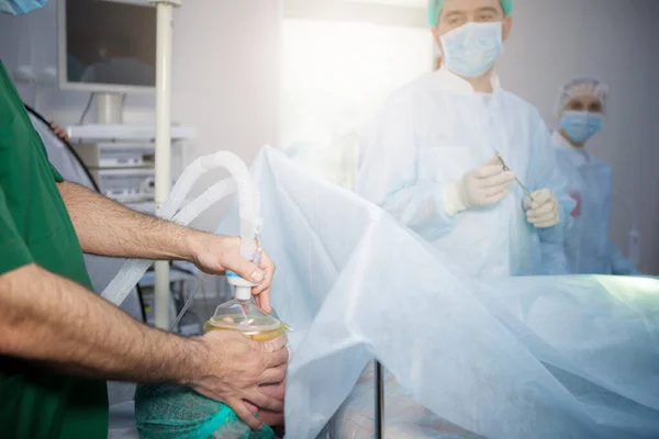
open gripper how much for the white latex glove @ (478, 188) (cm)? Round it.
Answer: About 10 cm
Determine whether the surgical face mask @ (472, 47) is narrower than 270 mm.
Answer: Yes
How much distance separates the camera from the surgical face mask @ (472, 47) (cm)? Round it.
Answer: About 251 cm
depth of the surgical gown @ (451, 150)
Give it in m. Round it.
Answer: About 2.51 m
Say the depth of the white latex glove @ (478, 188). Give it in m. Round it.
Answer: About 2.43 m
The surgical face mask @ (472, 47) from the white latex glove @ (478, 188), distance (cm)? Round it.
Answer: About 40 cm
